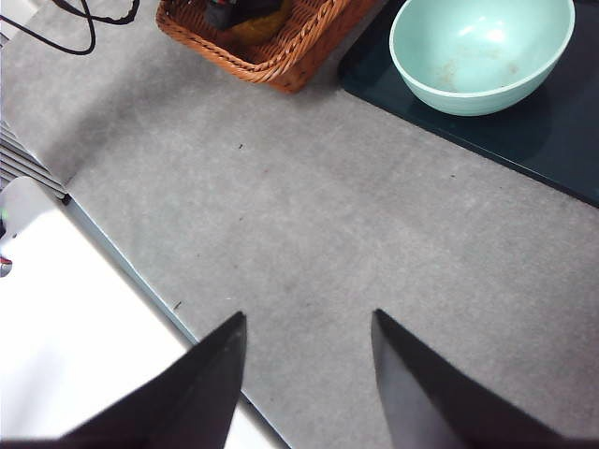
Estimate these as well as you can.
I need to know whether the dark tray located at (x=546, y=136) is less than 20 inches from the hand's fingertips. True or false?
true
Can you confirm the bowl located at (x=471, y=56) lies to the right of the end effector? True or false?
true
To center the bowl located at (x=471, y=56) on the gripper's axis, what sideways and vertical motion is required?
0.136 meters right, 0.074 meters up
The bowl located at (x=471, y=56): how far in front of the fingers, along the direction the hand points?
about 0.274 meters
